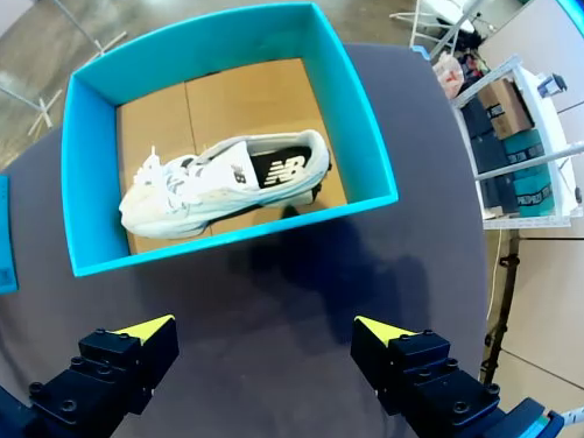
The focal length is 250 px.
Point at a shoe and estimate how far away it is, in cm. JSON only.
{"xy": [247, 172], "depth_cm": 25.1}
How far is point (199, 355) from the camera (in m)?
0.361
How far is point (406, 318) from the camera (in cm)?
36.3
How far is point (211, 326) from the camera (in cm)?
36.2
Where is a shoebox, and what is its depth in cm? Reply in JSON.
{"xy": [188, 50], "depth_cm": 28.3}
